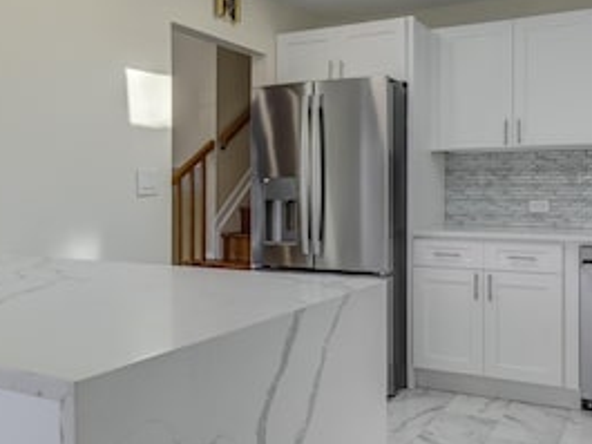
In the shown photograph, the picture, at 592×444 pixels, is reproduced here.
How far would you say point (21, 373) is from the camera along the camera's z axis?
0.83 meters

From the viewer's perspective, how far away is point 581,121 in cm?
333

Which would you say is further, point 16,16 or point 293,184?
point 293,184

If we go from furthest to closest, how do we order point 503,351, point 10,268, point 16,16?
point 503,351, point 16,16, point 10,268

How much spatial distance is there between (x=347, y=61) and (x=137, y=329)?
2973 millimetres

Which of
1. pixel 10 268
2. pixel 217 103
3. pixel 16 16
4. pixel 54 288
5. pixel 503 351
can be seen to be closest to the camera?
pixel 54 288

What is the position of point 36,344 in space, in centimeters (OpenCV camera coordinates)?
(-37, 18, 97)

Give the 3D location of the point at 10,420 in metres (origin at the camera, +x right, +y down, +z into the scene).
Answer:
(-0.51, 0.36, 1.23)

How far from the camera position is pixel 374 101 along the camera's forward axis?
3.38m

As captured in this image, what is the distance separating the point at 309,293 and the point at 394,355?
7.34 ft

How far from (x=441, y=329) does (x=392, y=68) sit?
61.0 inches

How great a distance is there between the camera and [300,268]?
3.65 meters

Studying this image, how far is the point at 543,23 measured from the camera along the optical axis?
11.2 feet

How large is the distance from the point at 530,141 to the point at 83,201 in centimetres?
240

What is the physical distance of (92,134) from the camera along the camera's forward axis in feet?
9.35

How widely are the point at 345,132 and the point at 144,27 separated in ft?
3.79

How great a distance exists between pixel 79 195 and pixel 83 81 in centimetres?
49

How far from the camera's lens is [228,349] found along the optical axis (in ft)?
3.48

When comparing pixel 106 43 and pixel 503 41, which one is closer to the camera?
pixel 106 43

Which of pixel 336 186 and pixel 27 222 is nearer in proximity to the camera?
pixel 27 222

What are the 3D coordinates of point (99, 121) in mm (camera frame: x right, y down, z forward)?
(-846, -452, 2878)

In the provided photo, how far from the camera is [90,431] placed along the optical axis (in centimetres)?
81

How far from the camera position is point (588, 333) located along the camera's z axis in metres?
3.06
